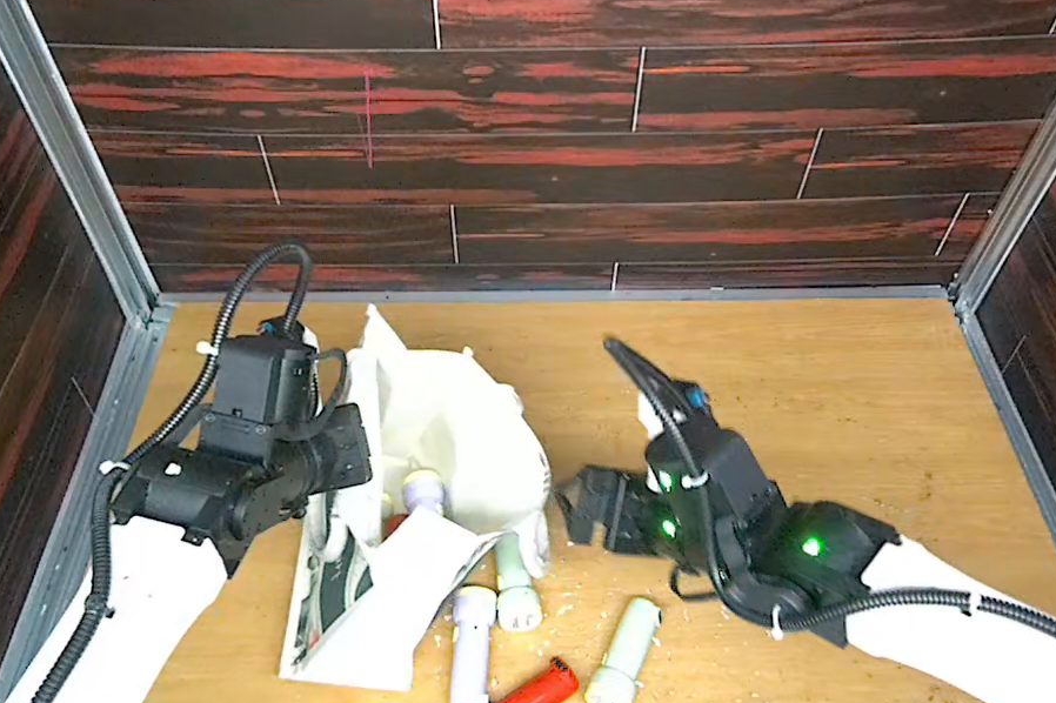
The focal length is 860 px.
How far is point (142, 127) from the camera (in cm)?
101.4
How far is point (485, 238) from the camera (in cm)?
117.1
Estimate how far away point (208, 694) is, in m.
0.871
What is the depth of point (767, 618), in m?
0.563
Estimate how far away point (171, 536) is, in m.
0.500
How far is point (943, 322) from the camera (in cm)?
119.6
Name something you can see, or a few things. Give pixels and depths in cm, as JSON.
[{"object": "white flashlight", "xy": [472, 647], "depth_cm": 86.9}]
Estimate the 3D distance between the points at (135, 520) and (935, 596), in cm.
47.2
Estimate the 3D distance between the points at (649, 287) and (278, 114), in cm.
56.7
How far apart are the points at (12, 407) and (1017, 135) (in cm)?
121.3
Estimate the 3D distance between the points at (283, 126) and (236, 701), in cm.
64.7
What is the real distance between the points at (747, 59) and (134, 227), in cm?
81.1
